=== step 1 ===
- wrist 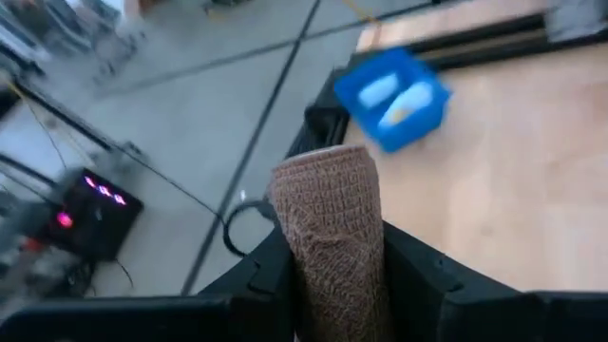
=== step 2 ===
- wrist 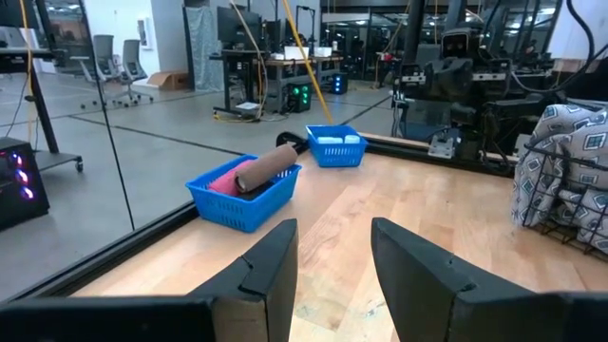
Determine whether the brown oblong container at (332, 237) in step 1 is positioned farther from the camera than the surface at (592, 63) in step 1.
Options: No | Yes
No
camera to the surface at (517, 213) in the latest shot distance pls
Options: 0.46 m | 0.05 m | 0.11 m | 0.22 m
0.46 m
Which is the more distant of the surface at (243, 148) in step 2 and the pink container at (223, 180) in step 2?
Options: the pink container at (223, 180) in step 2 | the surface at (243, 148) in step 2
the surface at (243, 148) in step 2
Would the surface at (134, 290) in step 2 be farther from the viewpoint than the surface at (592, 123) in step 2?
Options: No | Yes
No
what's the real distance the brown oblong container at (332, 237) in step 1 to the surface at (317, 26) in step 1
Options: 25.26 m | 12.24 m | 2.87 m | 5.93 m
2.87 m
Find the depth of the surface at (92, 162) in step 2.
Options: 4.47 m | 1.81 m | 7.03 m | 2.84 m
2.84 m
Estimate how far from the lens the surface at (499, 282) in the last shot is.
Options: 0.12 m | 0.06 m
0.06 m
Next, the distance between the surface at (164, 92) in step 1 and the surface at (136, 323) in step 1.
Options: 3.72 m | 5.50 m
3.72 m
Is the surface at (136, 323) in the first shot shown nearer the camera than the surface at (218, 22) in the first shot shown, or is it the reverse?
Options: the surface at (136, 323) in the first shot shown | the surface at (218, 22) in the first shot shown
the surface at (136, 323) in the first shot shown
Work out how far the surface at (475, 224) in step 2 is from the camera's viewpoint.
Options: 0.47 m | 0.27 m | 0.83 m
0.47 m
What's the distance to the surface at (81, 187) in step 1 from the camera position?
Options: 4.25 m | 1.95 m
1.95 m
